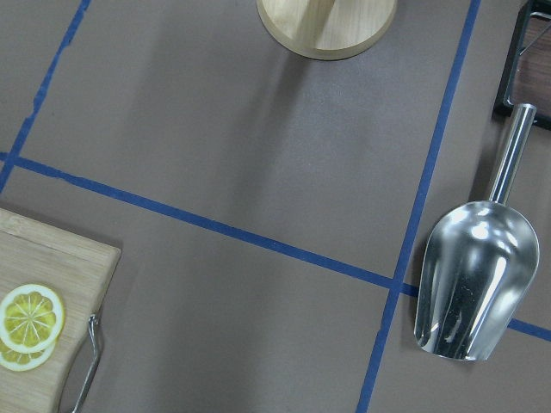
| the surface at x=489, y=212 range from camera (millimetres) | 347 |
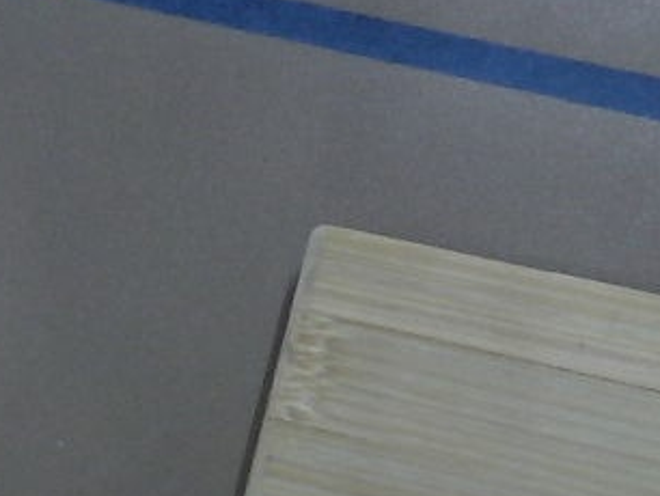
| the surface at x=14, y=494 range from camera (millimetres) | 210 |
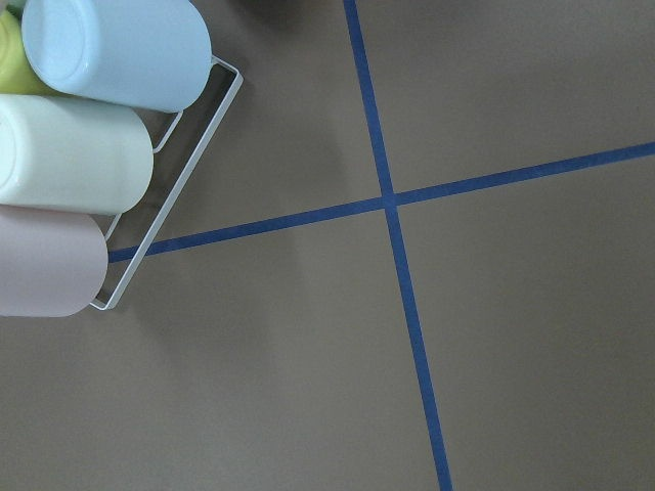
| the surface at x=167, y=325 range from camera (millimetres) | 399 |
